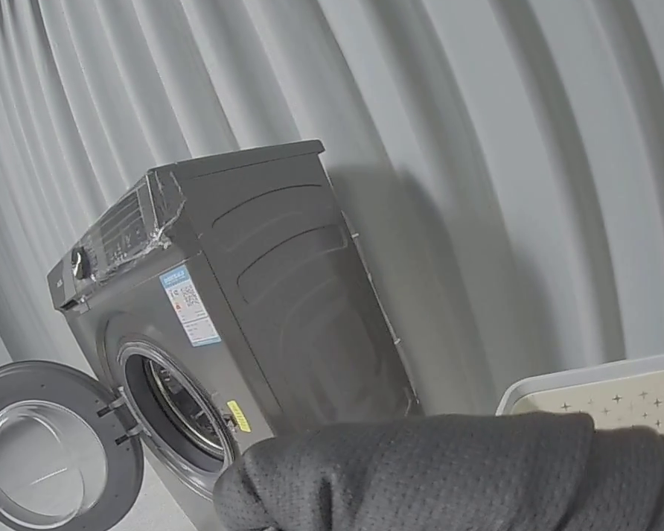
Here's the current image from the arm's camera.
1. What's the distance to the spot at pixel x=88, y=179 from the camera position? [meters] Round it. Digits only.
1.46
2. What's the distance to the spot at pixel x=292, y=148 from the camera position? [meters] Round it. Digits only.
0.70
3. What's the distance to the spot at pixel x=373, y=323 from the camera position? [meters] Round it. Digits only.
0.77
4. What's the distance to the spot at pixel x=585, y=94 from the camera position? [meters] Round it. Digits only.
0.63
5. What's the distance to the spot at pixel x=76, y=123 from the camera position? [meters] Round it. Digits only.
1.35
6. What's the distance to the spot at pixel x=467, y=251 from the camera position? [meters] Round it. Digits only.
0.82
